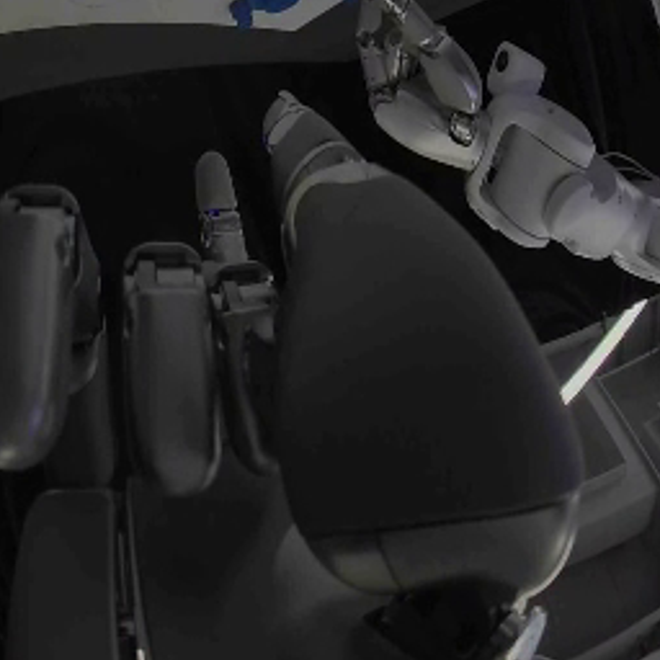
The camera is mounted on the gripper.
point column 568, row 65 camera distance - 924 mm
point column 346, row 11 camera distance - 398 mm
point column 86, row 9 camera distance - 152 mm
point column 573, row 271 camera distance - 1158 mm
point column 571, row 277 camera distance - 1171 mm
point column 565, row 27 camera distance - 864 mm
